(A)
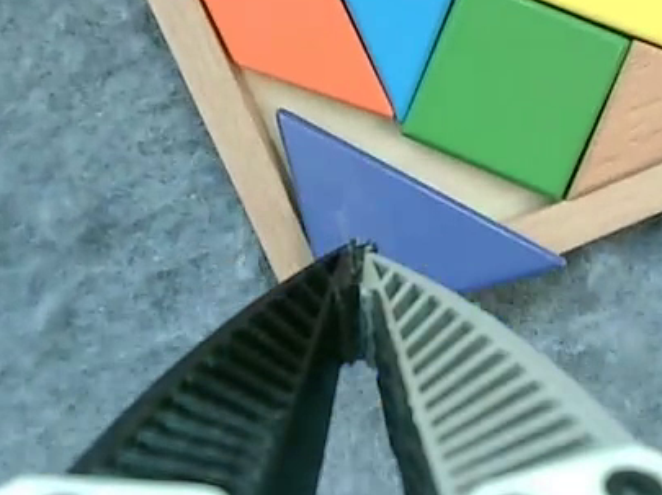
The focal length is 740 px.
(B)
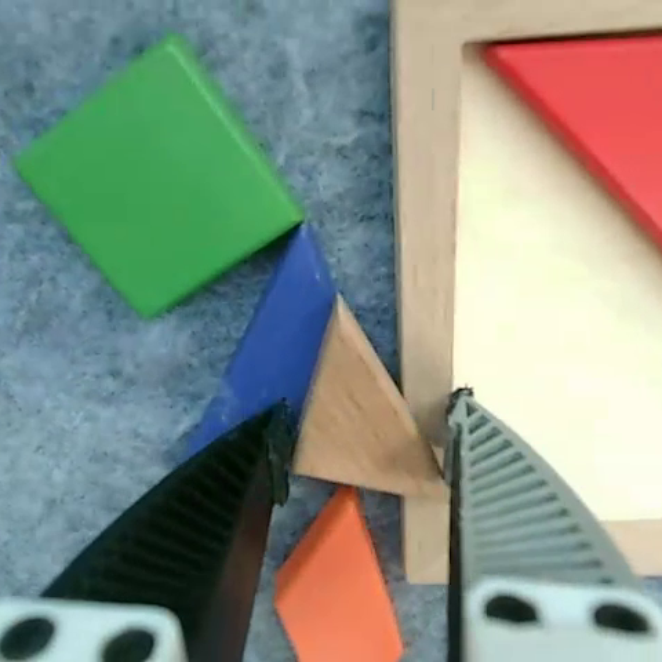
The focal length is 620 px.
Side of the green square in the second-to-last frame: right.
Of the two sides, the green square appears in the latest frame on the left.
